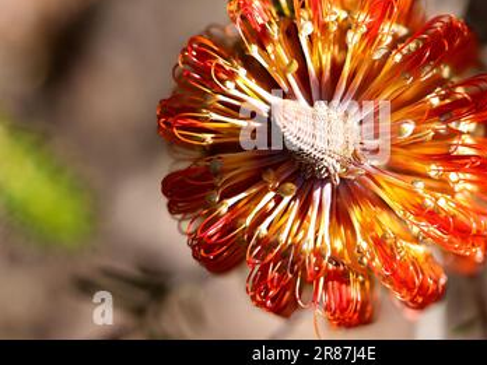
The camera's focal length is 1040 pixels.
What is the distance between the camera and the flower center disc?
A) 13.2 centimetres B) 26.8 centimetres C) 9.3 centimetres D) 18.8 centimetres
D
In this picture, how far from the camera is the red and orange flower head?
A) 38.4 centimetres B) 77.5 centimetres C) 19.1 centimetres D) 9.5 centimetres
C
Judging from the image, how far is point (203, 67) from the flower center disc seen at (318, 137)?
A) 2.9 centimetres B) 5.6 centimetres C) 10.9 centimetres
A
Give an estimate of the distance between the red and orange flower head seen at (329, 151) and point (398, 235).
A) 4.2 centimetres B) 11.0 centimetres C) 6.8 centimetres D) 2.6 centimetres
D
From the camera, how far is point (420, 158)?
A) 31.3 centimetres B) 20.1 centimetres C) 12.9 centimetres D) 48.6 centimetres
B
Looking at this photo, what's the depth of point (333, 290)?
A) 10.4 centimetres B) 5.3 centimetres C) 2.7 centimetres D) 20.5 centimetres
D
